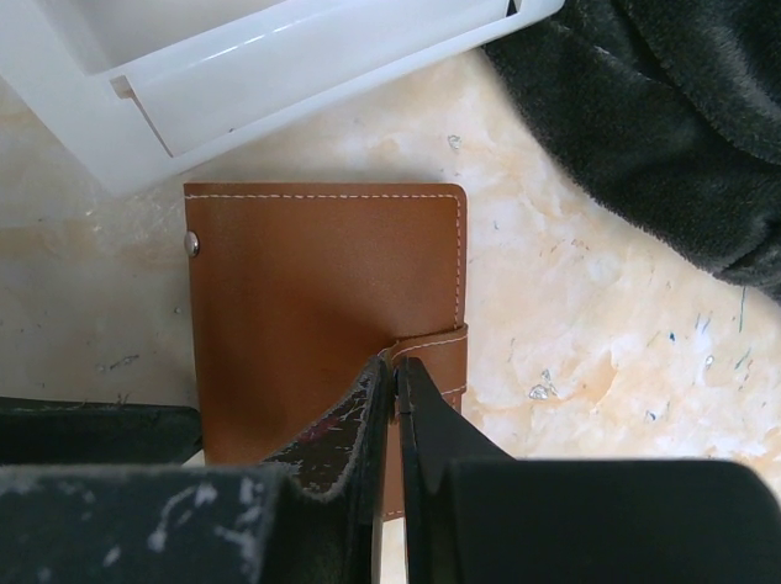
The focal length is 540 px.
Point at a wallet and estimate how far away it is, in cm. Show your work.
Position in the image: (327, 263)
Opposite edges: (192, 323), (463, 321)
Size in pixels = √((463 - 192)² + (323 - 321)²) = 271 px
Physical size ≈ 7.7 cm
Distance from the camera = focal length × physical size / size in pixels = 540 × 7.7 / 271 = 15.3 cm
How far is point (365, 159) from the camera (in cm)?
16.0
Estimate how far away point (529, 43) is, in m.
0.146
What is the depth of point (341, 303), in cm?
14.9
